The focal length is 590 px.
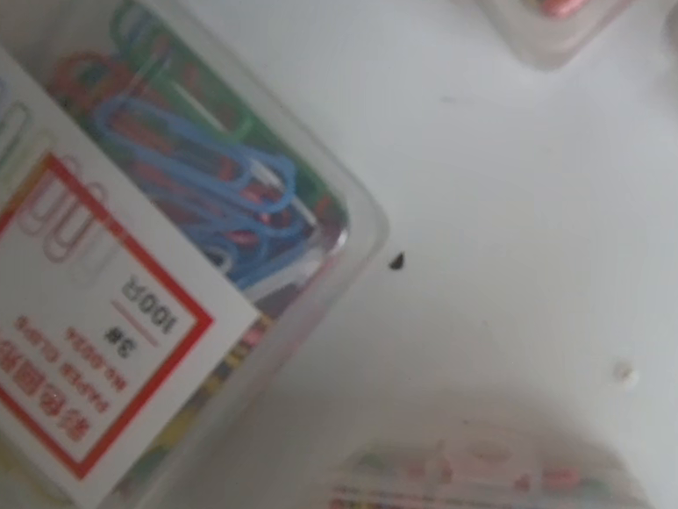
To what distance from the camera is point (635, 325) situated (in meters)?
0.08

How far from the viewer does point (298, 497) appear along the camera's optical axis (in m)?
0.10

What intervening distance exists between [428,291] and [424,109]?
0.086 feet

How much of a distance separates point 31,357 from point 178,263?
2.3 cm

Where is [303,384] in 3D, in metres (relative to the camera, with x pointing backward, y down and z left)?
(-0.101, 0.021, 0.005)

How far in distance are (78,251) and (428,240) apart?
0.152 ft

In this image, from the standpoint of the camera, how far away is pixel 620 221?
8.3cm

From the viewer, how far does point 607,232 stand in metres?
0.08

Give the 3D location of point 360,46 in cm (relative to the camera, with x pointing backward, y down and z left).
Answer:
(-9.5, -3.0, -0.4)

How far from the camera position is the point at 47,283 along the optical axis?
0.08 meters

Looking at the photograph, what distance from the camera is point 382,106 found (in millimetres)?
94

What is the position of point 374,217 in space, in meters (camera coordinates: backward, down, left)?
(-0.094, -0.005, -0.006)

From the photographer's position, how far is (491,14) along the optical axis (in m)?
0.08

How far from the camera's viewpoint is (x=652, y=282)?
0.08 meters

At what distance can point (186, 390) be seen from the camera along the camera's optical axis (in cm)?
7.9

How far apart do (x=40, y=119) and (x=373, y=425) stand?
0.06m

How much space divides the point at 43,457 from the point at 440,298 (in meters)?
0.06
